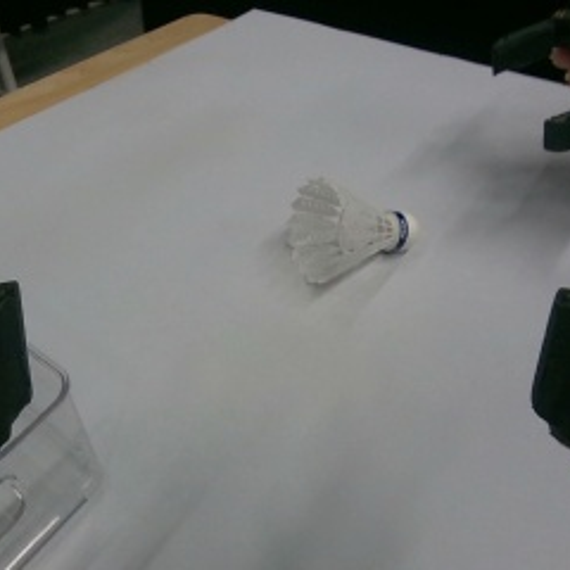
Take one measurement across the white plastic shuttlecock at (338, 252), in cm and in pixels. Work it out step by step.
Real size ≈ 5.1 cm
Endpoints: (326, 282), (360, 203)
Size in the image = √((360 - 326)² + (282 - 203)²) = 86 px
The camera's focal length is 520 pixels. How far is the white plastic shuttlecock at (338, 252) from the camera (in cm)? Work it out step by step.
Distance from the camera = focal length × real size / size in the image = 520 × 5.1 / 86 = 30.8 cm
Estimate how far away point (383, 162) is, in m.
0.419
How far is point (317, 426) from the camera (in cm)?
25.6
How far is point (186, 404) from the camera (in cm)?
26.4
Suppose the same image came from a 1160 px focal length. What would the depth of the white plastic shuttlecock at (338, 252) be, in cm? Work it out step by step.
Distance from the camera = focal length × real size / size in the image = 1160 × 5.1 / 86 = 68.8 cm
